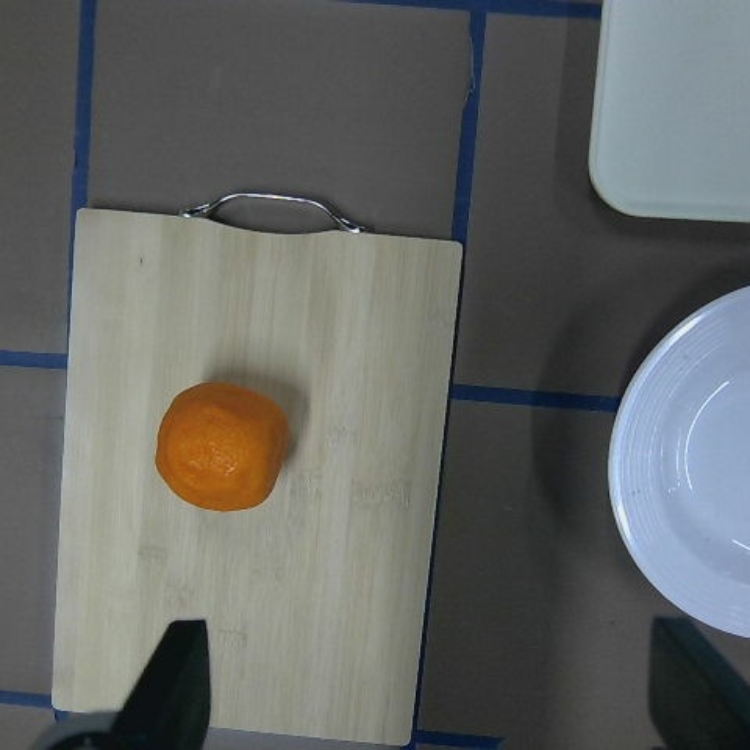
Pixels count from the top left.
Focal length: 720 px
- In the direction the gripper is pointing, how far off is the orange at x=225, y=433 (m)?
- 0.239 m more.
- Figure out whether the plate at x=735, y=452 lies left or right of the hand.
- Hmm, right.
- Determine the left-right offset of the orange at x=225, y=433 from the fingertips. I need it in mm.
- Looks like 90 mm left.
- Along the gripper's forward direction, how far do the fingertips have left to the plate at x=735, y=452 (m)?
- 0.296 m in the pointing direction.
